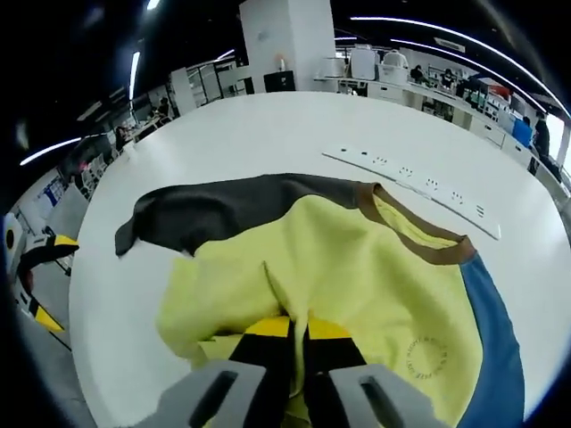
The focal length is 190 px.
Need depth of the spot at pixel column 260, row 84 from the camera. (in millimetres) 2253
Which is more close to camera, the white power strip at column 410, row 189 or the spot at pixel column 368, row 242? spot at pixel column 368, row 242
Which is closer to the camera if you compare the spot at pixel column 215, row 327 and the spot at pixel column 136, row 203? spot at pixel column 215, row 327
